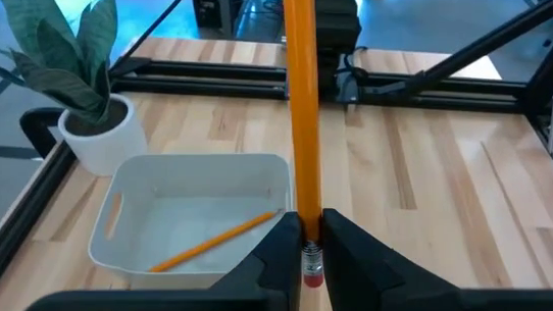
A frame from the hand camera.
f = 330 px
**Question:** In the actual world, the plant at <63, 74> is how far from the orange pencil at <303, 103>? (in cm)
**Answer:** Estimated: 34.3 cm.

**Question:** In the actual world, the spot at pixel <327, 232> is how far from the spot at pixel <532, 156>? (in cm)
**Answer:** Estimated: 56.3 cm.

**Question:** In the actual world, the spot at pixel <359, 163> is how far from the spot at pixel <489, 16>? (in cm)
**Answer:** Estimated: 285.1 cm.

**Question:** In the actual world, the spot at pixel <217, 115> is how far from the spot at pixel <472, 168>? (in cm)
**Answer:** Estimated: 40.5 cm.

